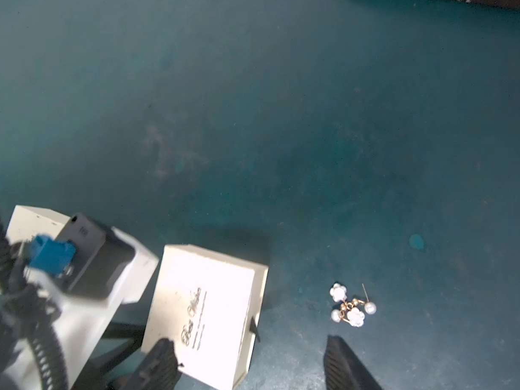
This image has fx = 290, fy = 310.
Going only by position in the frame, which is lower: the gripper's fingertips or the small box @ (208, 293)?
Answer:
The gripper's fingertips
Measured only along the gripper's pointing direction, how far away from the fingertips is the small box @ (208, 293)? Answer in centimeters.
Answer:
8.7 cm
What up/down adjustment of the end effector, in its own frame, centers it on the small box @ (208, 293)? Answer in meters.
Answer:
Down 0.057 m
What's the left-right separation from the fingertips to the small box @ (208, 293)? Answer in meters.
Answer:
Left 0.021 m
